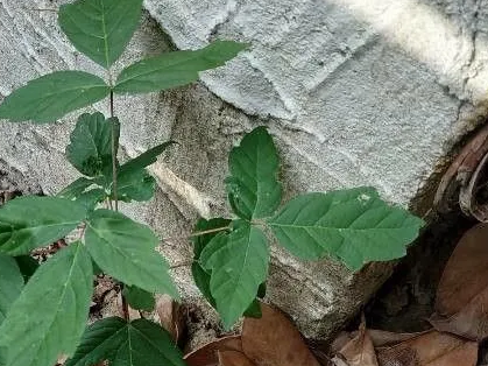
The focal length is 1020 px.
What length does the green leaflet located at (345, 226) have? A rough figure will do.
6 cm
